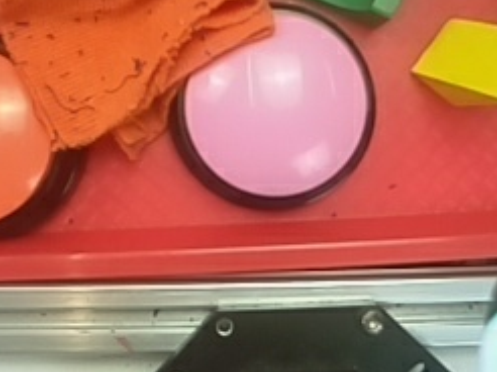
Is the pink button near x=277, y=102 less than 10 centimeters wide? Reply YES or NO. YES
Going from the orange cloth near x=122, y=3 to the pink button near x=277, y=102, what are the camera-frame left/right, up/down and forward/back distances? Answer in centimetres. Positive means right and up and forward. [+6.1, -3.9, -0.4]
